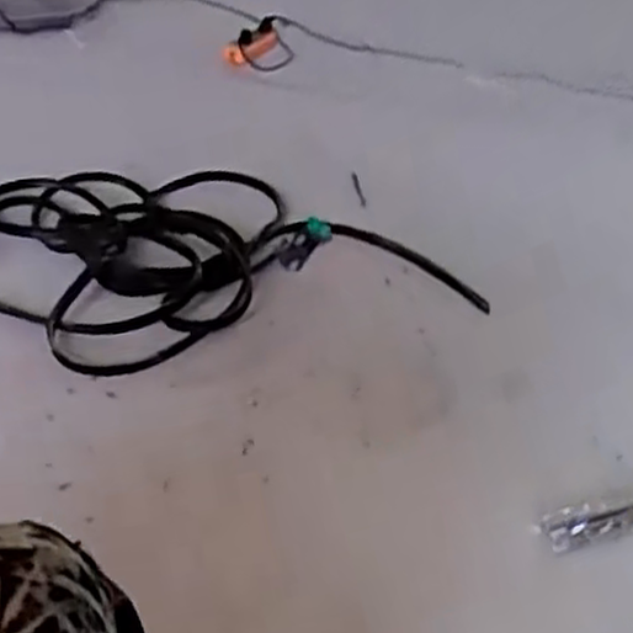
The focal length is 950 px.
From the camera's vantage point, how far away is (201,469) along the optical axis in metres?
1.151

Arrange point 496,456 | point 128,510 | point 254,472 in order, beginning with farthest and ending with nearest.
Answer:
point 496,456
point 254,472
point 128,510

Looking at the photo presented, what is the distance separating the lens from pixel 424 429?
4.507 feet

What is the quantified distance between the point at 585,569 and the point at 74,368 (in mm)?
702

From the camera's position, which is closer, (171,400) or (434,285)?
(171,400)

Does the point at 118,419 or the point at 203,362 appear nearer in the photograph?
the point at 118,419

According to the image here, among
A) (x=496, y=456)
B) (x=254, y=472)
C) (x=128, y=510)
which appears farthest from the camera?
(x=496, y=456)

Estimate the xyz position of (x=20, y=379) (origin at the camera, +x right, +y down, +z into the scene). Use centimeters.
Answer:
(-39.3, 8.4, 122.8)

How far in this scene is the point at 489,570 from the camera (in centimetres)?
111.0

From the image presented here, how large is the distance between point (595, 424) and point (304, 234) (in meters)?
0.594

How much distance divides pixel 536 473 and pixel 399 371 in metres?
0.263

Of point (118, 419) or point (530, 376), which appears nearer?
point (118, 419)

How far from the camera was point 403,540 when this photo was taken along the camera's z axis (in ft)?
3.706

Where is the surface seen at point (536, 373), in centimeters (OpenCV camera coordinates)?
(32.0, 8.7, 143.9)

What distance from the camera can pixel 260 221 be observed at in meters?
1.758

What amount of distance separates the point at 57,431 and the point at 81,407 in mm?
56

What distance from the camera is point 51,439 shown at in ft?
3.847

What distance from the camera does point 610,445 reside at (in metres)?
1.328

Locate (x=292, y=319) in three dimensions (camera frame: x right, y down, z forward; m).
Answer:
(-0.040, 0.006, 1.488)

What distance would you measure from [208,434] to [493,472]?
38.5 centimetres

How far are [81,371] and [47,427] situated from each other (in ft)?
0.428

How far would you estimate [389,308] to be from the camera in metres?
1.545

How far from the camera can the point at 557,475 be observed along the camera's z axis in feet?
4.156
